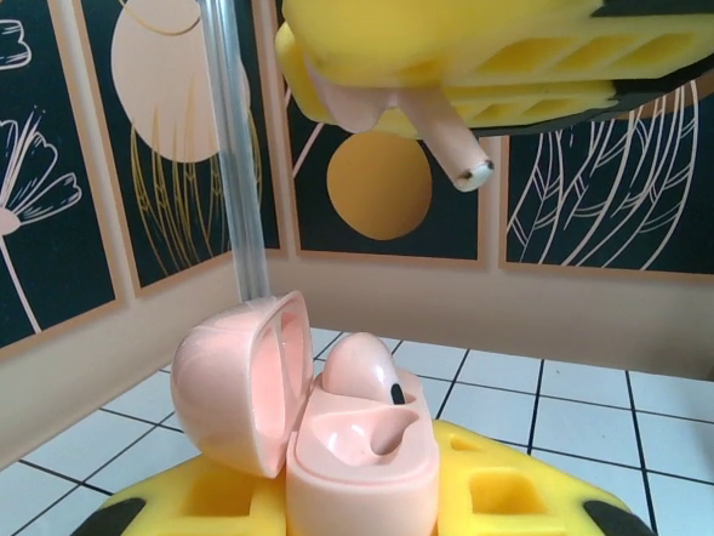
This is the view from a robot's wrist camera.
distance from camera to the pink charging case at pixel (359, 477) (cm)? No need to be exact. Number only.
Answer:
6
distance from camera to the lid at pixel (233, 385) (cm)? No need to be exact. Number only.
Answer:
7
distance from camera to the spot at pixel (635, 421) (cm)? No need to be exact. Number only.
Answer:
51
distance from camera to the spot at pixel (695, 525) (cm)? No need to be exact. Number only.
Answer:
38
